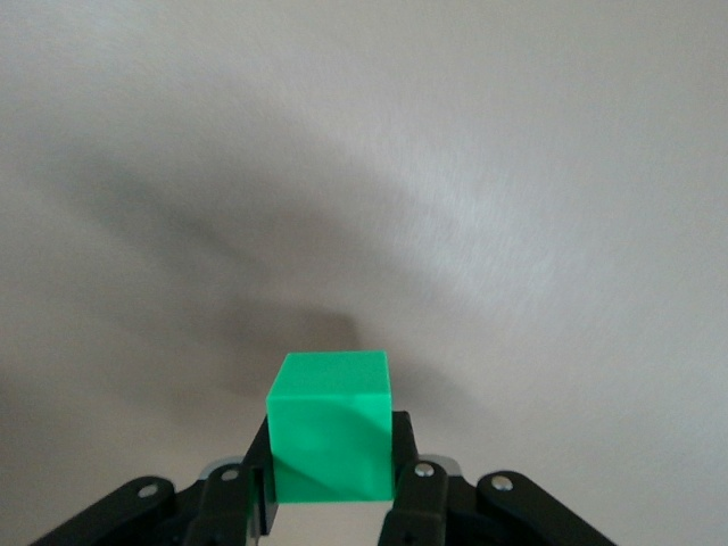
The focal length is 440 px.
What does the small bright green cube measure across?
approx. 3.4 cm
depth from camera for the small bright green cube
approx. 12.2 cm
